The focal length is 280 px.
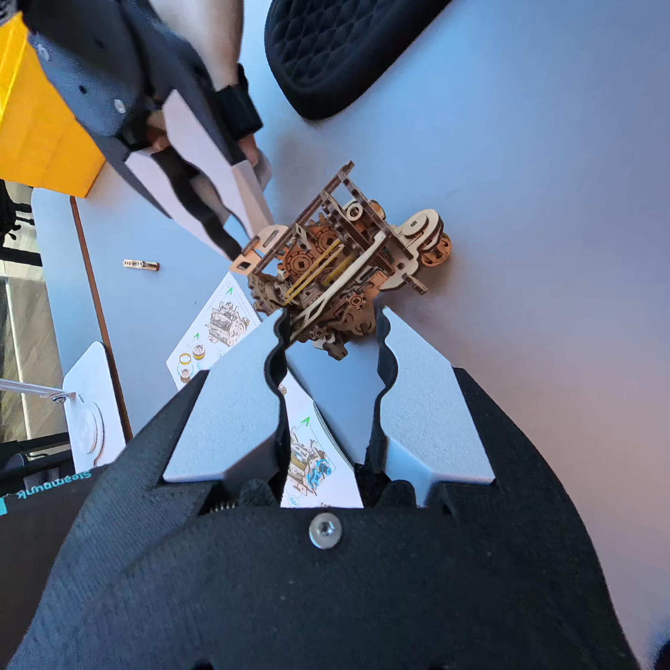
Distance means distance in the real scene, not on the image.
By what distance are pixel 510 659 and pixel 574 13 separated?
0.26 m

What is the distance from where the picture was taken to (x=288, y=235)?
5.87 inches

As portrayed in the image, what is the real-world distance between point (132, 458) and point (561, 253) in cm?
19.7

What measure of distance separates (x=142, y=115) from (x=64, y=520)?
27.7cm

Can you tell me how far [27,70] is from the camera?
29.5 cm

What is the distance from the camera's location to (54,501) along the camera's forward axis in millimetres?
201

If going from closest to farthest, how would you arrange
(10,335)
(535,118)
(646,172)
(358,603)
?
(358,603), (646,172), (535,118), (10,335)

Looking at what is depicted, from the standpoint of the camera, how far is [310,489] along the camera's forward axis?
0.21 metres

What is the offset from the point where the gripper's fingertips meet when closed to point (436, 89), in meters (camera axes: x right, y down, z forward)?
(0.065, -0.142, 0.026)

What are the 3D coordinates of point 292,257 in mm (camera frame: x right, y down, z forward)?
(-24, -44, 159)

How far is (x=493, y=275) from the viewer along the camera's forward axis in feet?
0.53

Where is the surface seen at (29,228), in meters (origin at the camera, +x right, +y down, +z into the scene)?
(-2.971, -1.037, 2.734)

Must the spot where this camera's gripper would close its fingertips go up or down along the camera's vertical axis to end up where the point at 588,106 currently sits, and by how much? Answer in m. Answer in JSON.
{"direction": "up", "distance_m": 0.100}

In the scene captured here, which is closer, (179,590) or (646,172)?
(179,590)

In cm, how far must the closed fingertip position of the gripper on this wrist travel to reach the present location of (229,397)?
8.3

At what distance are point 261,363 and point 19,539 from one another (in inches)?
9.20

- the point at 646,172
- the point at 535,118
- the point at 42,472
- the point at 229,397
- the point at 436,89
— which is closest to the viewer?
the point at 229,397

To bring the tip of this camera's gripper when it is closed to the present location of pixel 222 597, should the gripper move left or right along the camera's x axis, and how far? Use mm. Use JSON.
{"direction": "left", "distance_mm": 17}

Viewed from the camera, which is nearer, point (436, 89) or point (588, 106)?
point (588, 106)

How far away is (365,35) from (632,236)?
0.649 ft

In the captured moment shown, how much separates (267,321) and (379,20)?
21.1 centimetres

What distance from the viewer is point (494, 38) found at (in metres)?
0.16

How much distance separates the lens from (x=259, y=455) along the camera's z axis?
68 mm

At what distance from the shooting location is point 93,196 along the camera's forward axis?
1.416ft

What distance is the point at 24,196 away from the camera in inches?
121.55

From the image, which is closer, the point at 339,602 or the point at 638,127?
the point at 339,602

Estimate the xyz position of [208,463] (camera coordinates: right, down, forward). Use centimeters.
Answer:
(-2.9, 3.0, 6.5)
